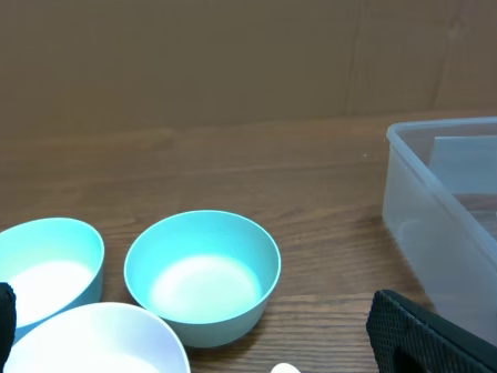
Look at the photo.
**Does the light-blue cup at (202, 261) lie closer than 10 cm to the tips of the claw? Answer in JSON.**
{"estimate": false}

